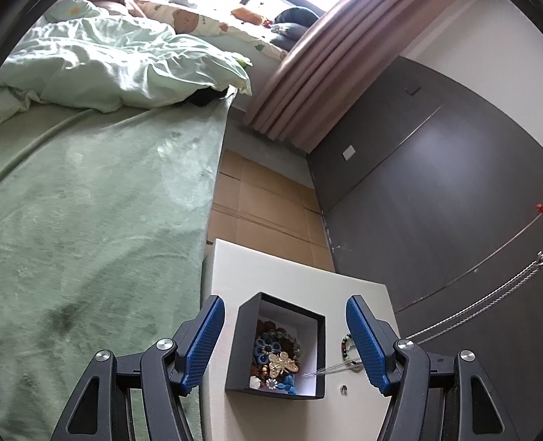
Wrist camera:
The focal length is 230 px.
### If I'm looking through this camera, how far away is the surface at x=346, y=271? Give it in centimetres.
It's roughly 108.9 centimetres from the lens.

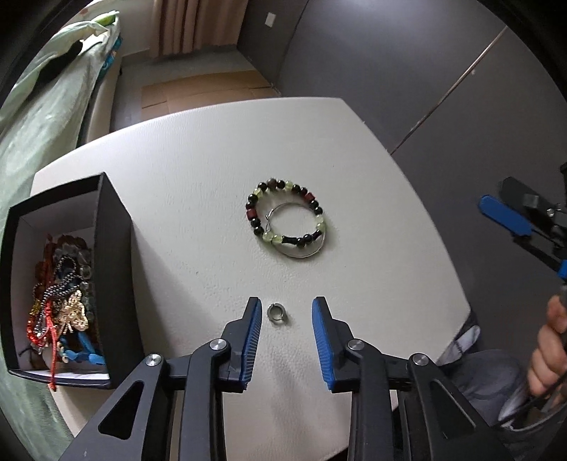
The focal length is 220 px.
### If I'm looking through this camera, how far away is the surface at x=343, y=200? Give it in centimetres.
It's roughly 19.9 centimetres from the lens.

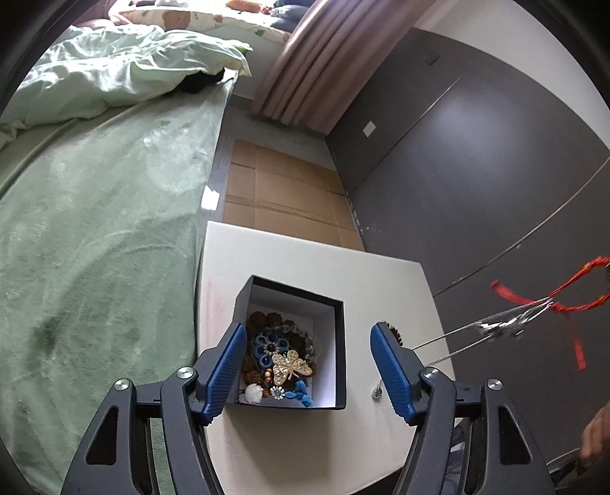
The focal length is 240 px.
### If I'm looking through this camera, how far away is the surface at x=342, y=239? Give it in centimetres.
It's roughly 110.0 centimetres from the lens.

